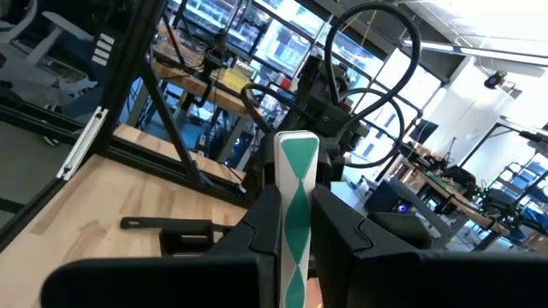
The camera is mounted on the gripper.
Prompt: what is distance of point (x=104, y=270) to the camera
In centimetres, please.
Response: 3.4 cm

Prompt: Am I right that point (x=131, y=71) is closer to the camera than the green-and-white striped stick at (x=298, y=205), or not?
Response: no

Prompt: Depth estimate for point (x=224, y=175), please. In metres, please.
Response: 0.789 m

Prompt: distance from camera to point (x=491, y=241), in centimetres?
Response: 311.7 cm

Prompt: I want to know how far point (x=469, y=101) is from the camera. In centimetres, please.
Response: 448.7 cm

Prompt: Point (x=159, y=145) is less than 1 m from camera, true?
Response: yes

